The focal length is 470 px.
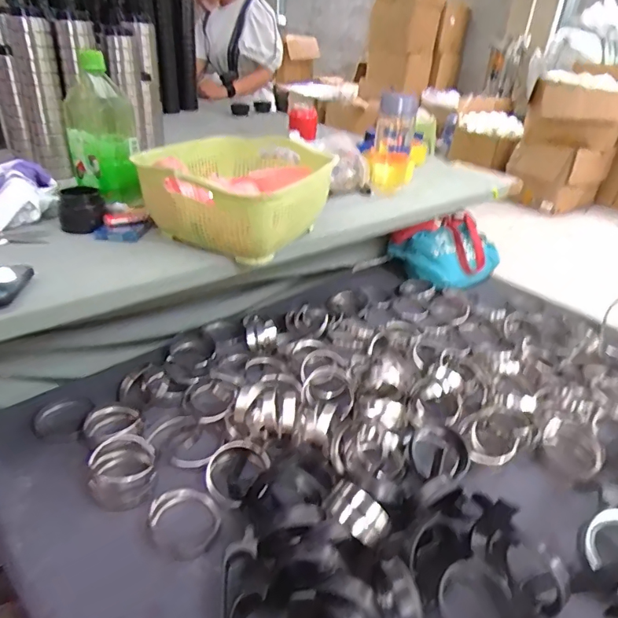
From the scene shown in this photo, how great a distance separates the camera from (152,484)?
1.716 feet

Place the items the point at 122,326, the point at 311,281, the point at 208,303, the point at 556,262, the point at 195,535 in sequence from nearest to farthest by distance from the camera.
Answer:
1. the point at 195,535
2. the point at 122,326
3. the point at 208,303
4. the point at 311,281
5. the point at 556,262

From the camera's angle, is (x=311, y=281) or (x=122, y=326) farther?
(x=311, y=281)

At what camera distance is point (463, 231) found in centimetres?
104.2

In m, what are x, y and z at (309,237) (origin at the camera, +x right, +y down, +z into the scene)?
(0.001, -0.109, 0.716)

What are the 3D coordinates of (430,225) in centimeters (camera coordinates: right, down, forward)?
(25.3, -17.5, 97.5)

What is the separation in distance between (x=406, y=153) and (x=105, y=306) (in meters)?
0.66

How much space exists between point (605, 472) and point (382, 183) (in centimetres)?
65.0

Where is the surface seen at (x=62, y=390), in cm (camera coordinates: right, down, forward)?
(-35.3, 11.6, 67.0)

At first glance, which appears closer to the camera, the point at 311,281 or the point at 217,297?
the point at 217,297

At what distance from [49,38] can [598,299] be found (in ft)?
7.20

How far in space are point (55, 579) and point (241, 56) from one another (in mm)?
2552

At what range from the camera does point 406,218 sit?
85.3 cm

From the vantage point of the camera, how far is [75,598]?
427 mm

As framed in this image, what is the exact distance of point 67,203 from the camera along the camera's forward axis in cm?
68.3

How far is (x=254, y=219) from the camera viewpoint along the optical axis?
0.57m

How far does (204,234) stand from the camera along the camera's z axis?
1.931 feet

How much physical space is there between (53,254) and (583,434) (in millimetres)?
743

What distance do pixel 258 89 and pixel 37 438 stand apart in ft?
7.63

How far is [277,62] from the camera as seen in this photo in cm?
249.4

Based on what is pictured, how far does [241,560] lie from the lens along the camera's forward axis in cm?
45.6

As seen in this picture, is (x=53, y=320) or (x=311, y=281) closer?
(x=53, y=320)

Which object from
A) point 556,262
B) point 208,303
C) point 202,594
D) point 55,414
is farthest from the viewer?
point 556,262
